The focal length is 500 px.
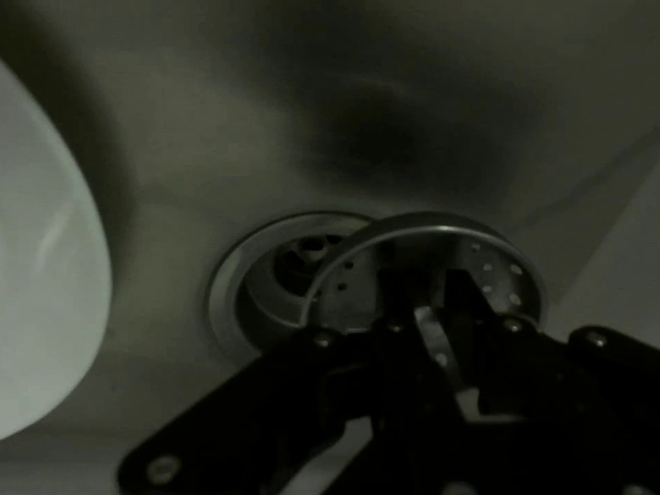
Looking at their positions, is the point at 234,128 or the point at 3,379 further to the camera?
the point at 3,379

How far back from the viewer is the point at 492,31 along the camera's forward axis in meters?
0.184

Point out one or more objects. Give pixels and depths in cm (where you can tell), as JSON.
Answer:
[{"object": "drain", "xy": [221, 293], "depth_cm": 24.2}, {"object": "plug", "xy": [357, 301]}]

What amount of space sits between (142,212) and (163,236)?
14 millimetres

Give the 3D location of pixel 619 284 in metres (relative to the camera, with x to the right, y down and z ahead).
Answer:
(0.145, 0.019, 0.254)

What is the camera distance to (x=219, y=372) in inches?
10.71

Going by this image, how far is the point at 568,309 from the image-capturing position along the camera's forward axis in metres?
0.264

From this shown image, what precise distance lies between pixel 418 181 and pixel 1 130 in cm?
15.5

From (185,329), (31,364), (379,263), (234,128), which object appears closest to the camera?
(379,263)

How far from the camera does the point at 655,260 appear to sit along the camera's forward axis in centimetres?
24.6

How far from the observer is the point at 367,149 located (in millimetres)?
207

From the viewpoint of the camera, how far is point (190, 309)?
246 millimetres

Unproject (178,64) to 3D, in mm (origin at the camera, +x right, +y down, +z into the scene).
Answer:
(-55, -66, 182)

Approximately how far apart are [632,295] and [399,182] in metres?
0.142

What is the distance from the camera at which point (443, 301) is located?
17.3 centimetres

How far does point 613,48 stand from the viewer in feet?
0.624

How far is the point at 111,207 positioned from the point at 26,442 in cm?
17.1

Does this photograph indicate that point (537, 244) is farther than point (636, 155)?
Yes
